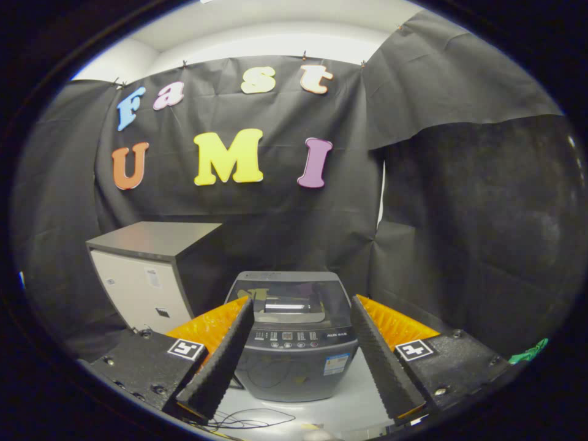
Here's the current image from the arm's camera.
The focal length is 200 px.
How far into the scene is the grey cabinet located at (144, 275), counting from the camera? Round it.
=> 0.34 meters
how far away is the surface at (430, 273) from the camera in this shot
Round it.
=> 0.61 meters
Depth-wise, the surface at (395, 103) or the surface at (321, 351): which comes first?
=> the surface at (321, 351)
Distance of the surface at (359, 208) from the lens? Round it.
=> 0.95 meters
Depth reading at the surface at (268, 280)? Round it.
=> 0.65 meters
Please estimate how far the grey cabinet located at (144, 275) lies from the surface at (268, 280). Round it.
=> 0.42 meters
Q: distance between the surface at (359, 208) and the surface at (430, 273)? Round it.
=> 0.50 meters
If I'm looking through this camera, how far away is the surface at (261, 238)? Round it.
=> 1.01 meters
